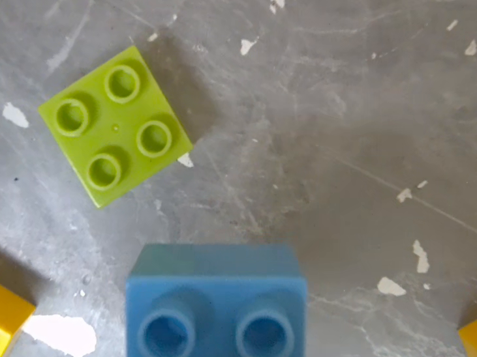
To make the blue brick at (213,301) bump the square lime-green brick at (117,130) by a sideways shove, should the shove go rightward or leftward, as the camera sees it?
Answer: leftward
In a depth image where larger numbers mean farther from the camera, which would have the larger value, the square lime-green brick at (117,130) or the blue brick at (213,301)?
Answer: the square lime-green brick
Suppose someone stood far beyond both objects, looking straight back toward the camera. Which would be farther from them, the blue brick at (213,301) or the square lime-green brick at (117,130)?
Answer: the blue brick
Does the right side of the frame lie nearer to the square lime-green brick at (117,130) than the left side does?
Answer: no
